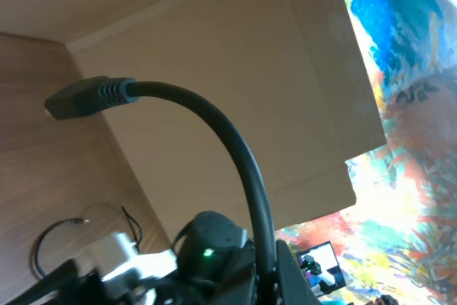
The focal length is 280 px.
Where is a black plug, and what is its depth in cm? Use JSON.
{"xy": [94, 94], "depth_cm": 13.0}
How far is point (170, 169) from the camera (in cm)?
88.3
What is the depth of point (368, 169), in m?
2.381
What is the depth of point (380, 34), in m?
2.109
